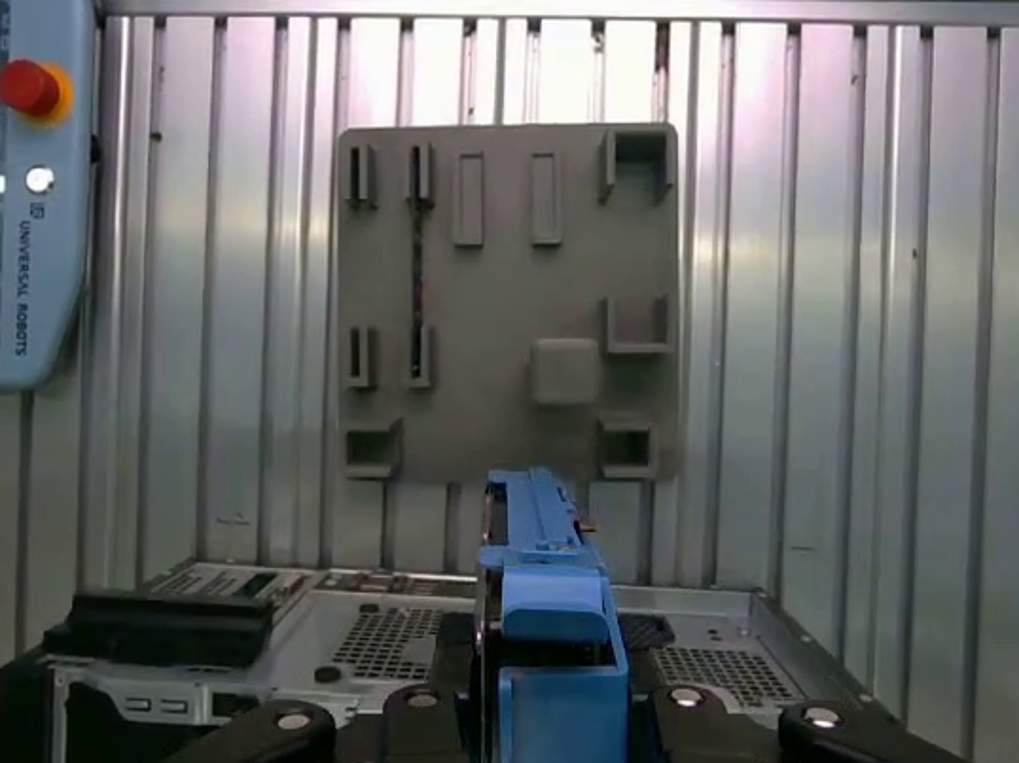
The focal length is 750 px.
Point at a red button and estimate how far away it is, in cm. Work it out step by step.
Location: (31, 89)
Endpoints: (17, 111), (40, 65)
Size in the image = √((40 - 17)² + (111 - 65)²) = 51 px
Real size ≈ 2.9 cm
Distance = focal length · real size / size in the image = 750 · 2.9 / 51 = 42.6 cm
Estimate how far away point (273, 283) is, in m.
0.47
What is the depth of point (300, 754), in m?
0.10
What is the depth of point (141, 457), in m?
0.48
